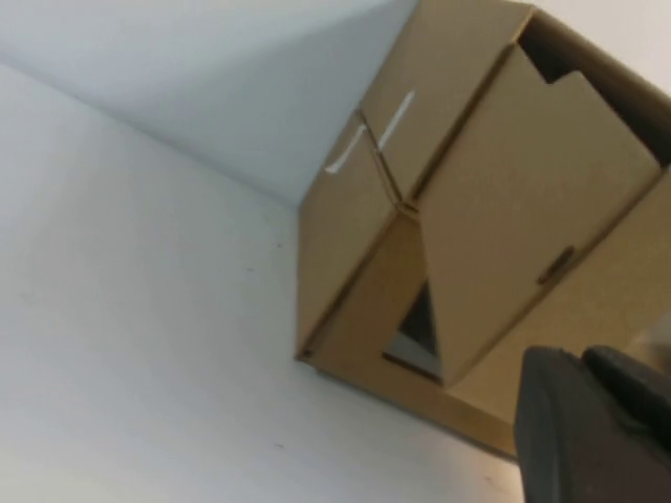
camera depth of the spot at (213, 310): 406 mm
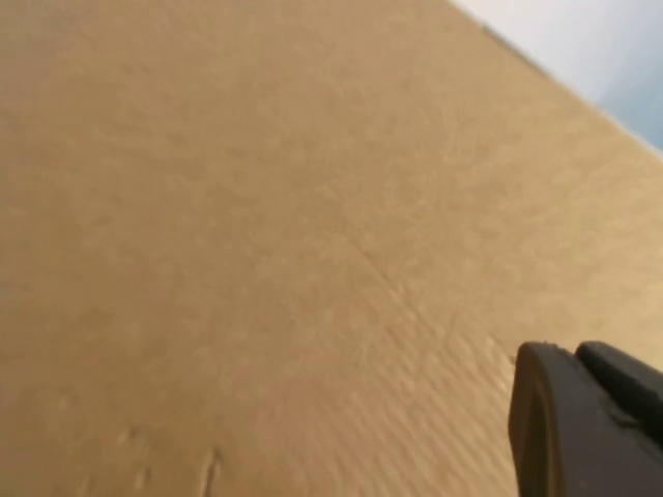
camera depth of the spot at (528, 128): 285 mm
